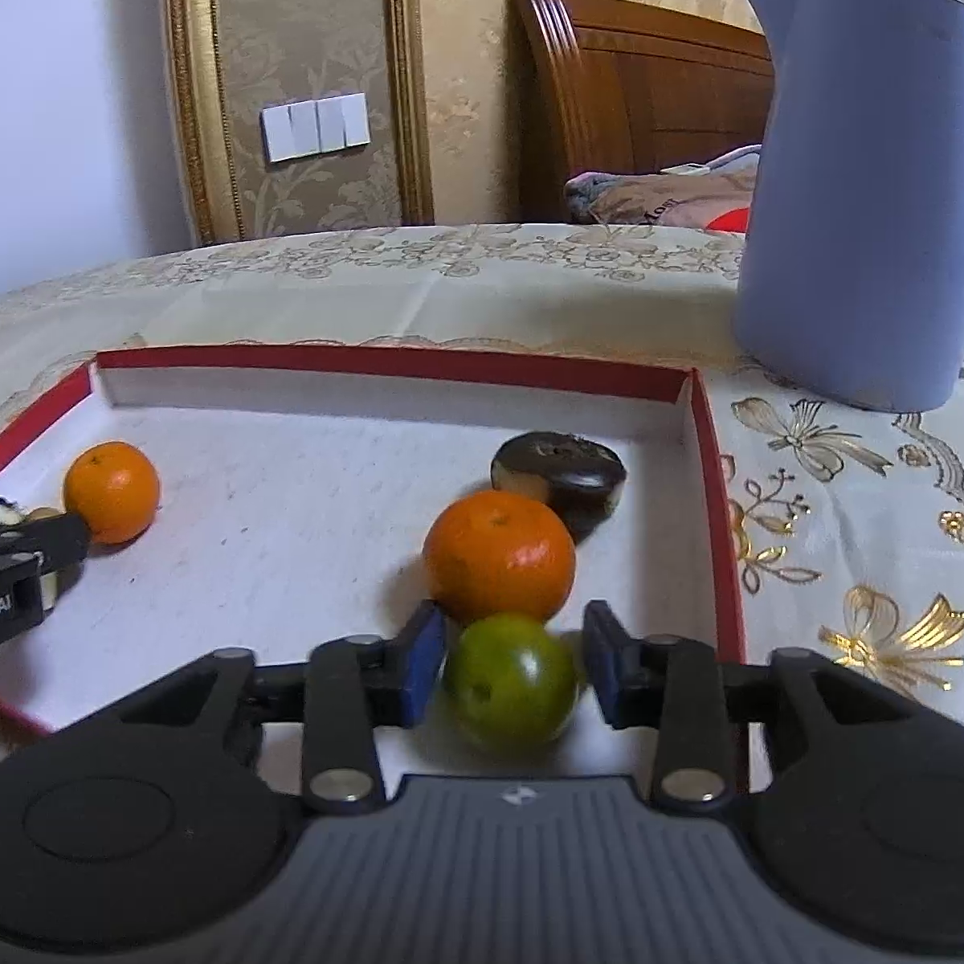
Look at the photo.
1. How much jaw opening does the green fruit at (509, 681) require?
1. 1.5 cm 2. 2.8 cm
2
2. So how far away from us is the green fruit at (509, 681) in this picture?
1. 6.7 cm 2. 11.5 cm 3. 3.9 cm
2
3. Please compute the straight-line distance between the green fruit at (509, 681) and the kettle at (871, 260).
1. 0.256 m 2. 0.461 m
1
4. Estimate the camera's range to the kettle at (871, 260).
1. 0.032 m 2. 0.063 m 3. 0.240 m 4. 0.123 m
3
